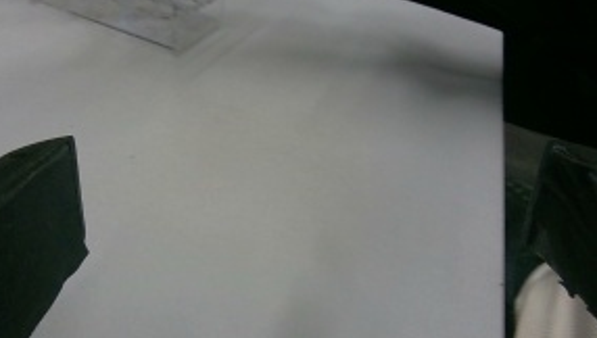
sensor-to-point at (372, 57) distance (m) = 0.43
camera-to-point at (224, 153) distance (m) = 0.28
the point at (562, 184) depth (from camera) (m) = 0.08
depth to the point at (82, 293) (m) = 0.19
